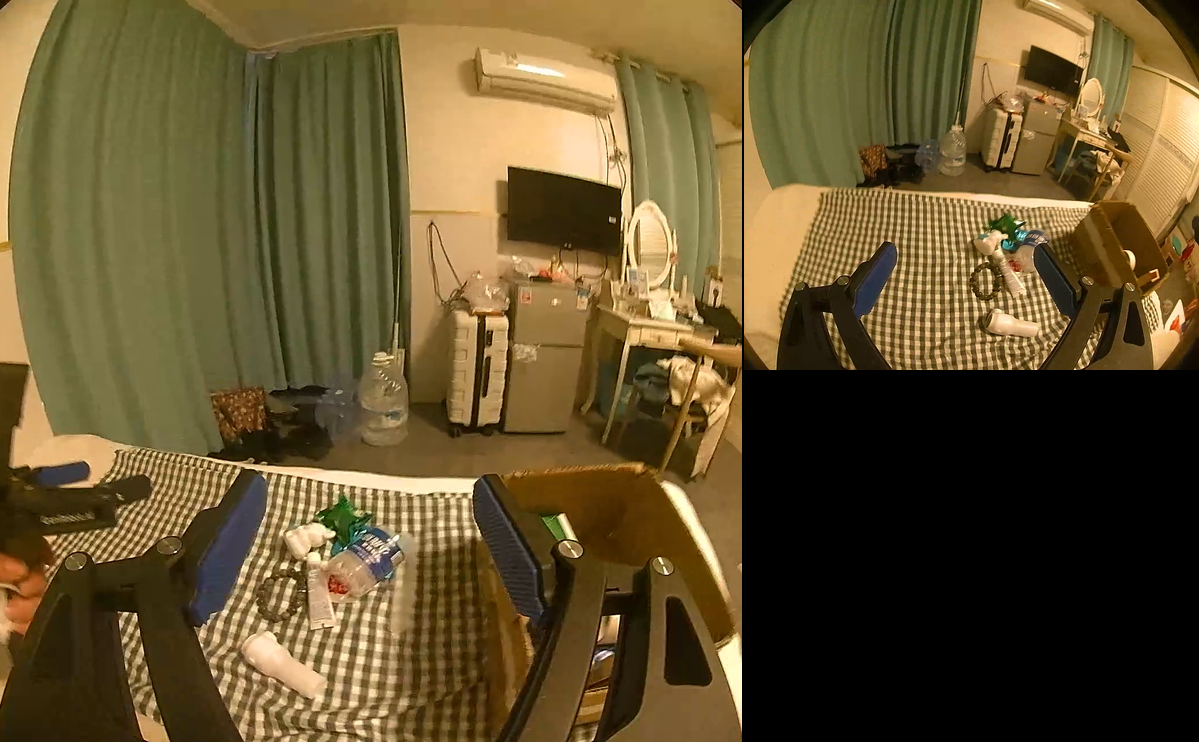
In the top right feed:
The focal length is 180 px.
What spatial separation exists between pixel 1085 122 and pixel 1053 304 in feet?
6.764

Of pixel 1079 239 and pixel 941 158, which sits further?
pixel 941 158

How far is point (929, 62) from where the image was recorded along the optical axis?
142.7 centimetres

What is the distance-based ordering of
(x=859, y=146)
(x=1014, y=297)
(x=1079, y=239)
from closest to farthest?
(x=1014, y=297) → (x=1079, y=239) → (x=859, y=146)

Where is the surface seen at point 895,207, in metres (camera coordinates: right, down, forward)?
(-0.182, 0.031, 0.431)

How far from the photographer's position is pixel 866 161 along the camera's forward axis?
4.614 ft

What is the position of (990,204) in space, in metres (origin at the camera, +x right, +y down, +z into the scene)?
(0.074, 0.026, 0.483)

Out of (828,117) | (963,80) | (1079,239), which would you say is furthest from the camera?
(963,80)

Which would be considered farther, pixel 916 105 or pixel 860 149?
pixel 916 105

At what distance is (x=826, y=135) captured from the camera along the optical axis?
0.747 metres

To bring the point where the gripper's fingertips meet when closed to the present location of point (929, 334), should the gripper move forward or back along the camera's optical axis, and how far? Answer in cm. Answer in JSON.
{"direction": "forward", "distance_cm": 10.2}

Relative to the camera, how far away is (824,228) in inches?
13.55

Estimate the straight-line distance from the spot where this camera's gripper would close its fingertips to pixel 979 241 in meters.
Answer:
0.252

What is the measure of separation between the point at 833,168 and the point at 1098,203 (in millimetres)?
1283

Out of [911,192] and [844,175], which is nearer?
[911,192]

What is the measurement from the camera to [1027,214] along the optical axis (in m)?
0.465

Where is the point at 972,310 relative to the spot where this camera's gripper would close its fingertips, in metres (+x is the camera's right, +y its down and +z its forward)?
(0.015, 0.184, 0.150)

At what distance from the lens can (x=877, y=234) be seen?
375 mm

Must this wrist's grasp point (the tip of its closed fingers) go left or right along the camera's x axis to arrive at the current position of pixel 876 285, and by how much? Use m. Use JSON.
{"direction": "left", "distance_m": 0.048}

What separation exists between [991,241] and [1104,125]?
244.4 centimetres

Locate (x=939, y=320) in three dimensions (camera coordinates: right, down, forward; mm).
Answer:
(-46, 227, 260)

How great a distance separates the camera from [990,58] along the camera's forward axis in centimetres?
140.4

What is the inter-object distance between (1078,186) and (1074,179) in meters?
0.108

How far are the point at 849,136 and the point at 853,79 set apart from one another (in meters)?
0.461

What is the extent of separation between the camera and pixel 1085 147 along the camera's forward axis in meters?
1.555

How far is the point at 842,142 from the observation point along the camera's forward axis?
0.954 meters

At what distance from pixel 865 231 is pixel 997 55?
1.931 m
